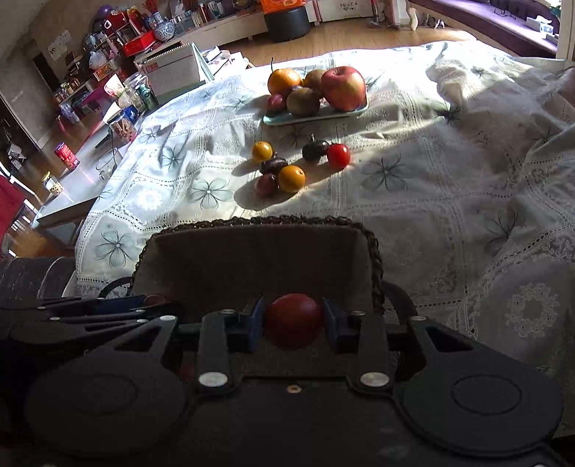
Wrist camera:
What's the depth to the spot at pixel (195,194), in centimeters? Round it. 42 cm.
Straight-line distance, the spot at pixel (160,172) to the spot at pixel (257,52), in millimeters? 2189 mm.
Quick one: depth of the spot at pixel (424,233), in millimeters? 268 mm.
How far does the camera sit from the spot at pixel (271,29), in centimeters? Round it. 204 cm.
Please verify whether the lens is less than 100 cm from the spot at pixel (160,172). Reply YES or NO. YES.
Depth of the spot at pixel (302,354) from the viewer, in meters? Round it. 0.26 m.
